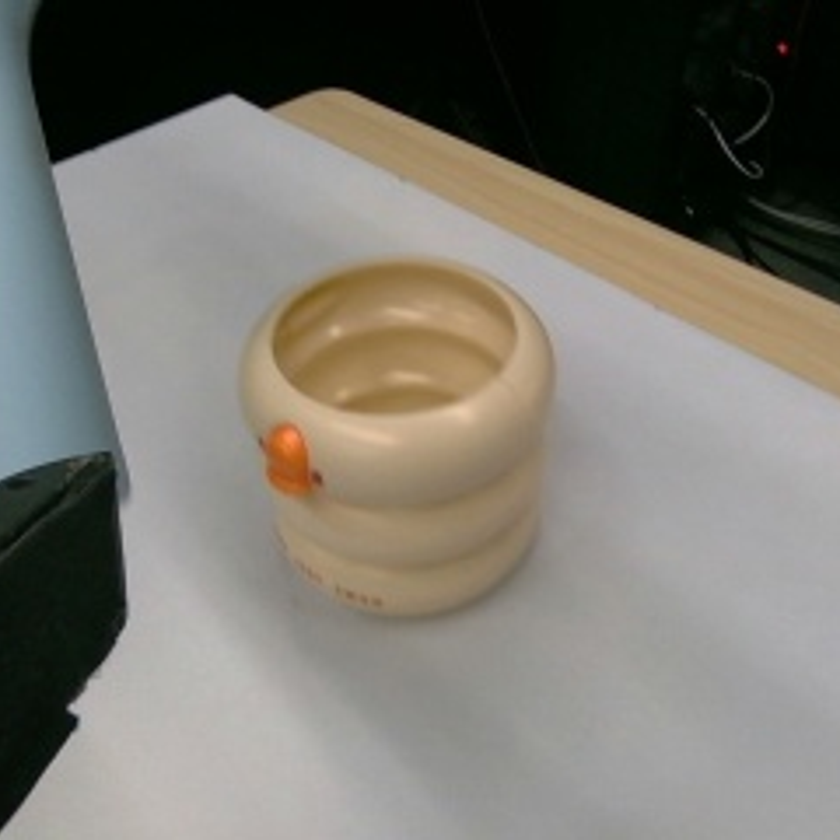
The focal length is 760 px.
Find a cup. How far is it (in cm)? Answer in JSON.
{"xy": [404, 435], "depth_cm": 21.6}
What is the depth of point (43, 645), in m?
0.073
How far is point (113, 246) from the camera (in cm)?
46.8
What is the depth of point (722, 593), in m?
0.282
